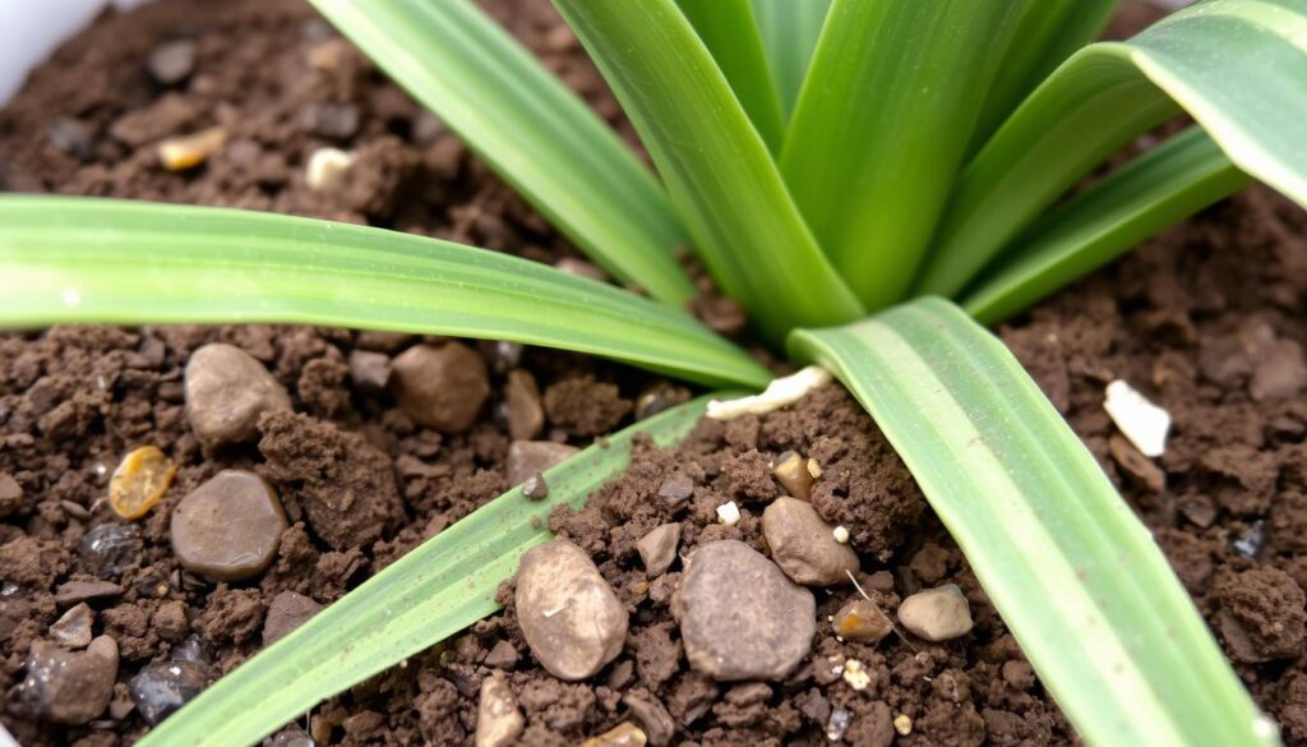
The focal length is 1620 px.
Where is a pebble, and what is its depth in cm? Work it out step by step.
Location: (567, 611)
Endpoints: (541, 544), (594, 673)
Span in pixels = sqrt((594 - 541)^2 + (673 - 544)^2) = 139 px
Physical span: about 2.2 cm
Depth = focal length * physical span / span in pixels = 1620 * 2.2 / 139 = 25.6 cm
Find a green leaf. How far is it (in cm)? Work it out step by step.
Location: (1105, 224)
Endpoints: (965, 308), (1223, 153)
Span in pixels = sqrt((1223 - 965)^2 + (308 - 153)^2) = 301 px
Physical span: about 5.4 cm
Depth = focal length * physical span / span in pixels = 1620 * 5.4 / 301 = 29.1 cm
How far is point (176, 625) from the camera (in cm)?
26.5
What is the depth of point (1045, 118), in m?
0.269
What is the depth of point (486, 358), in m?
0.307
